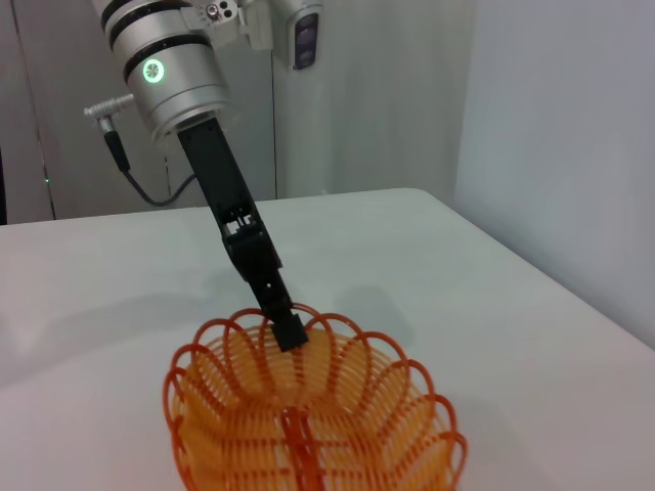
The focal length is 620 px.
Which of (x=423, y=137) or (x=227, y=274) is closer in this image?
(x=227, y=274)

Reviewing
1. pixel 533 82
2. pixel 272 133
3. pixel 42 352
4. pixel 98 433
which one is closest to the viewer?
pixel 98 433

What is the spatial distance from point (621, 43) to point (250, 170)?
1620 mm

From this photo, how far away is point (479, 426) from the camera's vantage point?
0.434m

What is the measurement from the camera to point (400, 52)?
1183mm

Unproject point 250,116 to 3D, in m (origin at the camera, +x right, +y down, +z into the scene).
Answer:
(-0.270, -0.420, 1.988)

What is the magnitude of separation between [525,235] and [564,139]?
4.83 inches

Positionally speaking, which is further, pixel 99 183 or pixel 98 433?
pixel 99 183

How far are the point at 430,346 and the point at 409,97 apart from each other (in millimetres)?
743

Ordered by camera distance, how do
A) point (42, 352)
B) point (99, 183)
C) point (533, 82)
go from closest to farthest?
point (42, 352), point (533, 82), point (99, 183)

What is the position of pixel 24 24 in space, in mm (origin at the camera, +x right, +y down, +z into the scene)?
(-727, -523, 1463)

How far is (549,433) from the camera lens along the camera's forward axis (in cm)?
43.1

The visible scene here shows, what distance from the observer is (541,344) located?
532 mm

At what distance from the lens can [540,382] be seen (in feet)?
1.586

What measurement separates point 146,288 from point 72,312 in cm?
6.9

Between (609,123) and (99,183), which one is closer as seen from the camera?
(609,123)

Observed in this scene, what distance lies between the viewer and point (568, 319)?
57.0 cm

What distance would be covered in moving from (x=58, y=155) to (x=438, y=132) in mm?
1070

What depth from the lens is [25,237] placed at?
0.672 metres

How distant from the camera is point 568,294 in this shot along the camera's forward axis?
61.5 cm

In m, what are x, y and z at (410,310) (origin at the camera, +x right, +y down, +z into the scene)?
(0.071, 0.059, 0.572)

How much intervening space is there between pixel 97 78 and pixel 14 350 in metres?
1.327

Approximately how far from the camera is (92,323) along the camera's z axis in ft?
1.730
